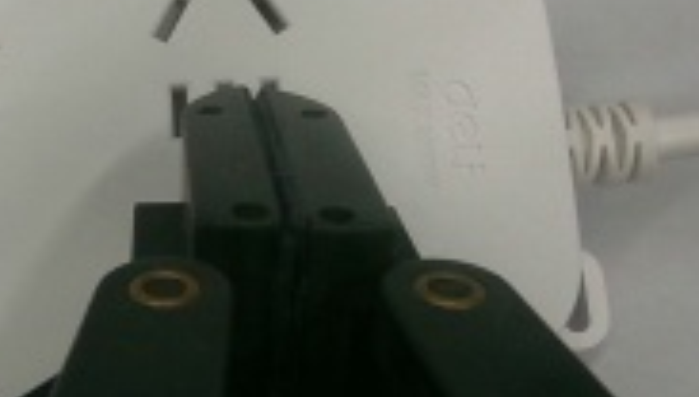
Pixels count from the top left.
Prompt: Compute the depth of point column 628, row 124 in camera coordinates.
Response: 13.8 centimeters

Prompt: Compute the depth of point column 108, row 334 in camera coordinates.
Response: 6.8 centimeters

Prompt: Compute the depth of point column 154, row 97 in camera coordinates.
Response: 11.6 centimeters

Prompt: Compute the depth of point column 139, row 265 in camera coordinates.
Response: 7.8 centimeters

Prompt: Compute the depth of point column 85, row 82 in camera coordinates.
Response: 11.5 centimeters

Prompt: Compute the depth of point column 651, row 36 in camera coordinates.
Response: 16.6 centimeters

